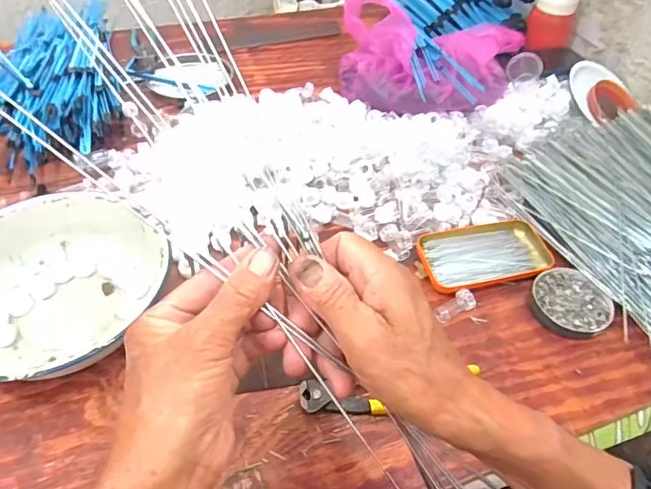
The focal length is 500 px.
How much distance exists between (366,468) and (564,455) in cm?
20.2

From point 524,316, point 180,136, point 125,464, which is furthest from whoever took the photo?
point 180,136

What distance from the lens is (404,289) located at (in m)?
0.269

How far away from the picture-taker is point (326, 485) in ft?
1.345

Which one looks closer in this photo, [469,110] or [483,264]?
[483,264]

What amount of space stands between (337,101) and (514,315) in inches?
16.51

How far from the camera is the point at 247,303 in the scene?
27.0 centimetres

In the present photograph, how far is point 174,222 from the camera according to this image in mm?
573

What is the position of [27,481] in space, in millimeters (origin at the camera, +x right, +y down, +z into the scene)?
(-234, 186, 407)

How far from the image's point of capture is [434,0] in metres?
0.953

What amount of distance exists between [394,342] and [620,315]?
1.211 feet

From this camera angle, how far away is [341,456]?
0.426 m

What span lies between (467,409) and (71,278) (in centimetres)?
44.3

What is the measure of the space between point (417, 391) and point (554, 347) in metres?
0.311

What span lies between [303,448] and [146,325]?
0.216 m

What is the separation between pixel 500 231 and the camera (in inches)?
23.43

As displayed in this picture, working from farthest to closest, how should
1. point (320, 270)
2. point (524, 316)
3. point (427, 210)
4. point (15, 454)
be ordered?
1. point (427, 210)
2. point (524, 316)
3. point (15, 454)
4. point (320, 270)

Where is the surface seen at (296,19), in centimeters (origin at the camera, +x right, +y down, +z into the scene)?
(-5.6, -43.4, 96.9)

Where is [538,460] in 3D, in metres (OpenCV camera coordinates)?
(0.107, 0.109, 0.252)

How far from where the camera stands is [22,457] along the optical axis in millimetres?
418

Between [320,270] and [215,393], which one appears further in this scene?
[320,270]

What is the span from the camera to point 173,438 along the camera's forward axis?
0.234m

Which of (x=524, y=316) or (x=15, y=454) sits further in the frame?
(x=524, y=316)
